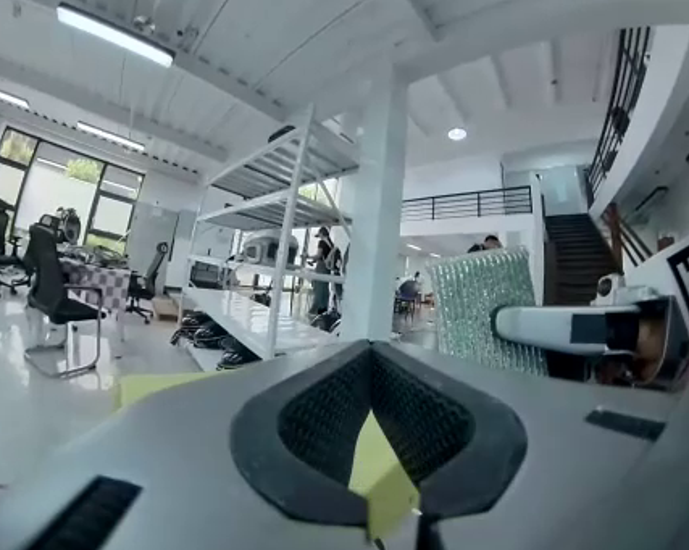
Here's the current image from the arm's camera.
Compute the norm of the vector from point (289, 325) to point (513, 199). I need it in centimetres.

Straight line: 671.6 cm.

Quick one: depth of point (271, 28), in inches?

The depth is 53.6 in.

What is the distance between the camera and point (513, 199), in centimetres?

Roughly 556.3 cm from the viewpoint.

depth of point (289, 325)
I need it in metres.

Looks like 1.882 m.

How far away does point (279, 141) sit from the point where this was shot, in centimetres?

It's about 143.2 cm away.

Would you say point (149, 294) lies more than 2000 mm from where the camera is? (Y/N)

Y.

